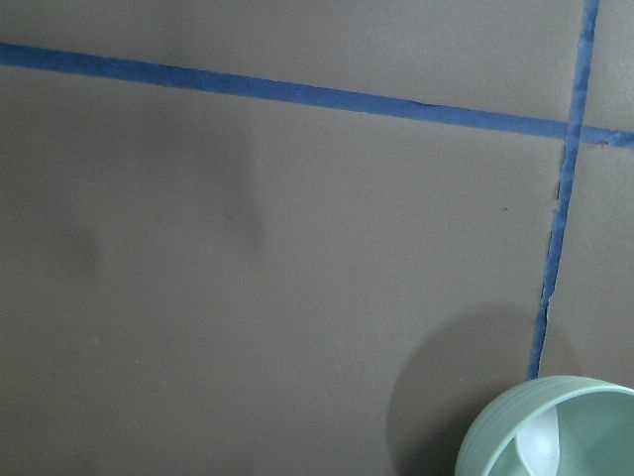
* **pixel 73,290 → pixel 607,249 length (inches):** 12.3
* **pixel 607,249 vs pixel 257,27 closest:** pixel 257,27
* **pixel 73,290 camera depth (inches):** 9.0
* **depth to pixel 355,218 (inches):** 10.0
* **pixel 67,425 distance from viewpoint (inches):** 9.3
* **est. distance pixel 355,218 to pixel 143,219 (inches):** 4.4
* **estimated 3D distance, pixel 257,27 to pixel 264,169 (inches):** 2.8
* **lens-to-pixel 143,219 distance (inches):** 9.1
